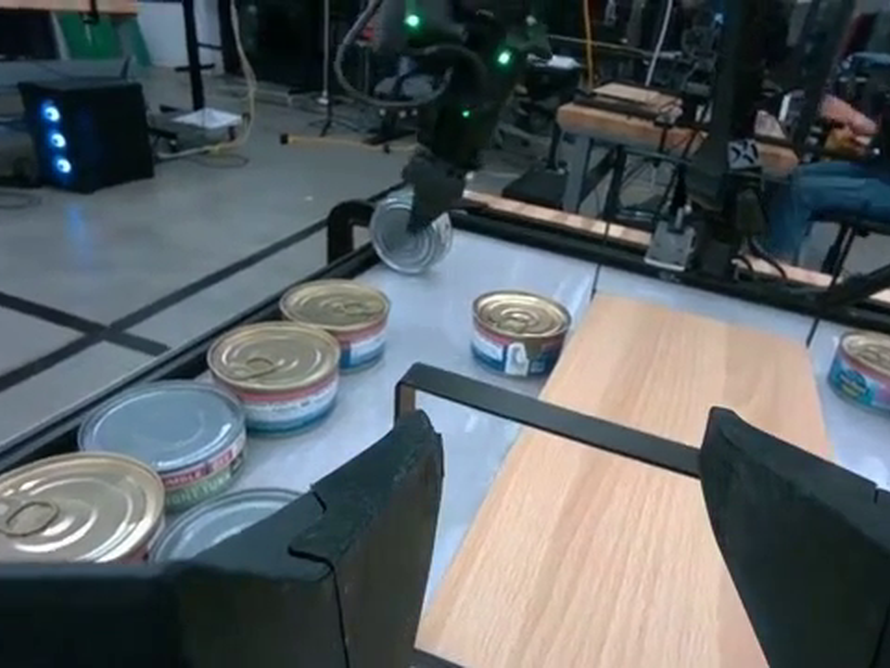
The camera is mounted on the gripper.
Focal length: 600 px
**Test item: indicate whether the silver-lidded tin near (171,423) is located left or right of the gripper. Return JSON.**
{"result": "left"}

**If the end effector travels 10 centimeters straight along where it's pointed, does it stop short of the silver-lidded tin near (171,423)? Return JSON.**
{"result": true}

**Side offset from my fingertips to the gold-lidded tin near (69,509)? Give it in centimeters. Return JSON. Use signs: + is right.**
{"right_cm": -22.7}

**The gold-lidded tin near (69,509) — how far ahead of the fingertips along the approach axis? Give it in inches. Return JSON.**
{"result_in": 5.7}

